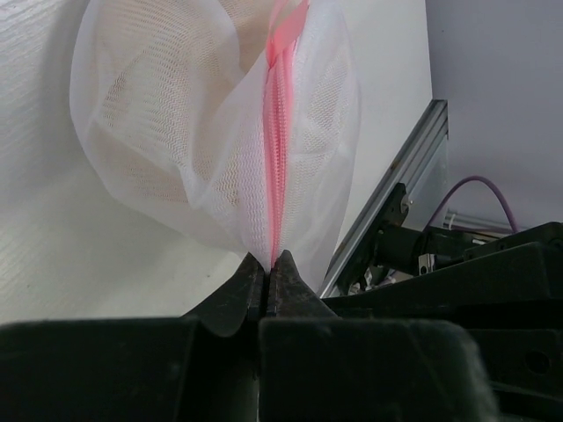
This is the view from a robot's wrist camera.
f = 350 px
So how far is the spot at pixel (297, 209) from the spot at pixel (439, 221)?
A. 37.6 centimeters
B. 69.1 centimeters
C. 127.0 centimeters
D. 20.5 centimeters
B
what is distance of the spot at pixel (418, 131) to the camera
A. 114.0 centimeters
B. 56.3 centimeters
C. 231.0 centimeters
B
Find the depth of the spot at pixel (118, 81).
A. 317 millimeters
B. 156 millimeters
B
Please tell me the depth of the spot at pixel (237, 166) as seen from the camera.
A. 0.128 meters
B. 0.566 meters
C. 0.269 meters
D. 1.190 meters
A
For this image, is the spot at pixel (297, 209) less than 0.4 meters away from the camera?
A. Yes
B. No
A
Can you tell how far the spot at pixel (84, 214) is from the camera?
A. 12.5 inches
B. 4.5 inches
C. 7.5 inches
C
